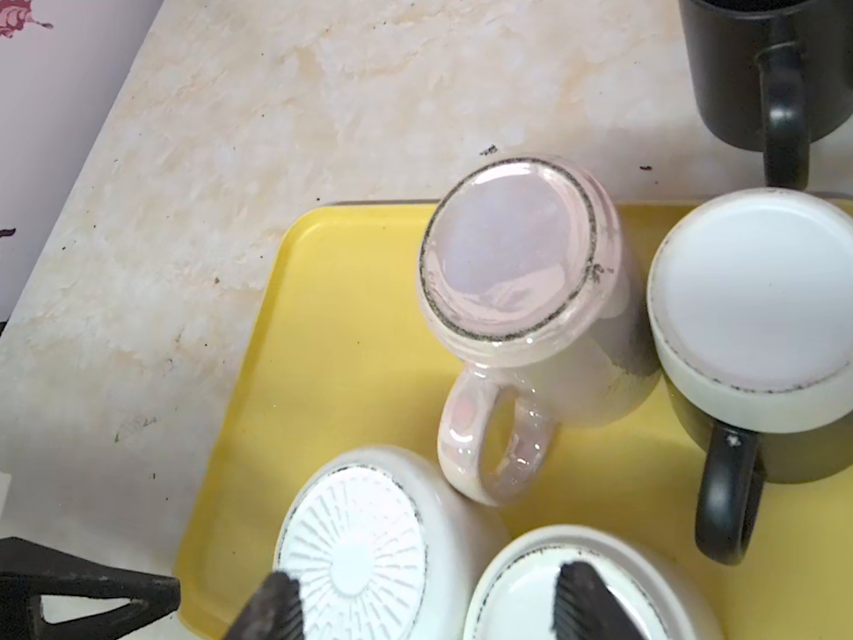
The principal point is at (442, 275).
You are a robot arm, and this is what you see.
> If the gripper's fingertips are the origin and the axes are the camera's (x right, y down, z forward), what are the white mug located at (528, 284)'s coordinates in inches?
1.5, -1.7, 4.8
